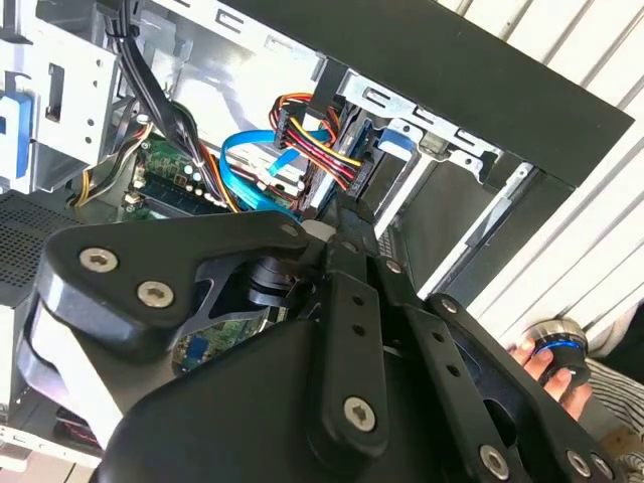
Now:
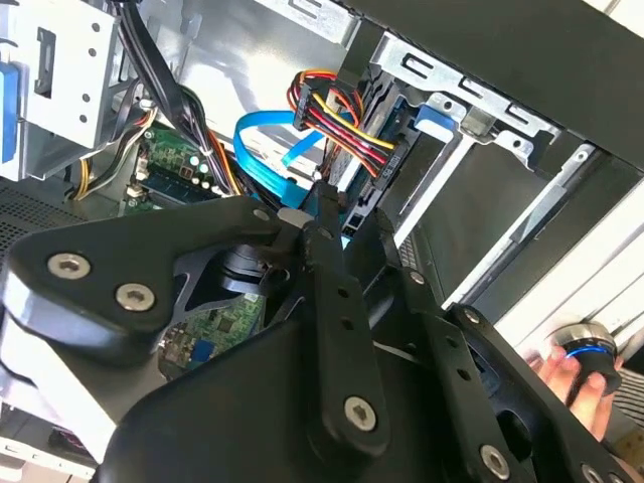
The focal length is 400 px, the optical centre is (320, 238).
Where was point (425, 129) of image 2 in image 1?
[387, 149]
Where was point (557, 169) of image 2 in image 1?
[503, 184]
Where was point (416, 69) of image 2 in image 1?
[375, 100]
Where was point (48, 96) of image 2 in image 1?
[57, 120]
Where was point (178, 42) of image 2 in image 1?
[172, 64]
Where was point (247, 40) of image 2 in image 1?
[235, 59]
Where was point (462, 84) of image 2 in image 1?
[416, 112]
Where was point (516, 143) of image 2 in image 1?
[468, 161]
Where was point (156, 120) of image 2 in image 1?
[152, 132]
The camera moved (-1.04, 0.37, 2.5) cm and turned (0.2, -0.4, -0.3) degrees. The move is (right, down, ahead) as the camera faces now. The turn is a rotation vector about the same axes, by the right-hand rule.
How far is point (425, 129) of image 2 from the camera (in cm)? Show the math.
Same point in image 1: (387, 149)
Lens distortion: small
With the camera's turn undone = (387, 149) rotated by (-0.2, 0.4, 0.3) degrees = (390, 151)
Shift in x = 390 - 425 = -35 px
Pixels from centre = 390 - 320 = 70 px
Depth = (focal length * move right - pixels from centre * move ahead) / shift = (400 * (-1.04) - 70 * 2.5) / (-35) = (-416 - 175) / (-35) = -591 / (-35) = 16.9 cm
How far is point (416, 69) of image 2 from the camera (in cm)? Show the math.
Same point in image 1: (375, 100)
Lens distortion: small
With the camera's turn undone = (375, 100) rotated by (-0.2, 0.4, 0.3) degrees = (378, 102)
Shift in x = 378 - 416 = -38 px
Pixels from centre = 378 - 320 = 58 px
Depth = (focal length * move right - pixels from centre * move ahead) / shift = (400 * (-1.04) - 58 * 2.5) / (-38) = (-416 - 145) / (-38) = -561 / (-38) = 14.8 cm
